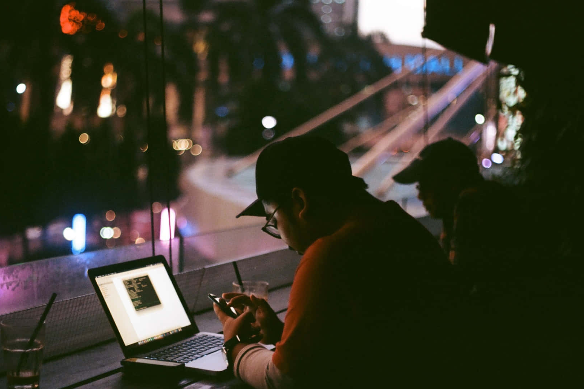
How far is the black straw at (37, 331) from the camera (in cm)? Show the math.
Endpoints: (55, 292), (17, 372)
True size: about 21.9 cm
Apparent size = sqrt((55 - 17)^2 + (372 - 292)^2) = 89 px
Focal length: about 570 px
Depth = focal length * true size / apparent size = 570 * 21.9 / 89 = 140.3 cm
